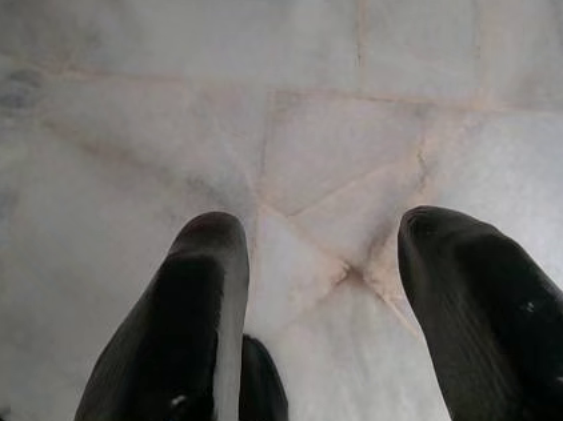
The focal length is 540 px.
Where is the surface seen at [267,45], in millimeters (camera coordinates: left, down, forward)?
(17, -204, 659)

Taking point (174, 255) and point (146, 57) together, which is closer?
point (174, 255)

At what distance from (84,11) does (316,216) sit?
395 mm

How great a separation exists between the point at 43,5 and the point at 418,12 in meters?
0.483

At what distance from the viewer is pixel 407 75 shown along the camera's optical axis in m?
0.665

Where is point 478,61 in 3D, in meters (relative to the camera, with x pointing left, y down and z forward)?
(-0.245, -0.186, 0.669)

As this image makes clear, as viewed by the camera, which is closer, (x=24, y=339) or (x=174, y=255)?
(x=174, y=255)

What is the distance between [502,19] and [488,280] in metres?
0.708

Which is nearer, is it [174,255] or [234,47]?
[174,255]

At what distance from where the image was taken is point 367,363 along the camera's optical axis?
62.4cm

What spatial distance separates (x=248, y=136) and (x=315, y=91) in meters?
0.099

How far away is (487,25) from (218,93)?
35.2cm

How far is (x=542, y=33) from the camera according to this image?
2.216 feet

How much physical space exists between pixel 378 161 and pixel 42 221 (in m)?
0.412

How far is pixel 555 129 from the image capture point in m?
0.660

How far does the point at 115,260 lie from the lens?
63.7 cm

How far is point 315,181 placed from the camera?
2.132 feet

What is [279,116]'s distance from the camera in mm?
654

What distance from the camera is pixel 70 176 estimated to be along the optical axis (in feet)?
2.122

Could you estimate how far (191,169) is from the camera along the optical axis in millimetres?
647

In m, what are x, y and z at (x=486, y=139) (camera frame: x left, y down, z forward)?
(-0.249, -0.087, 0.658)
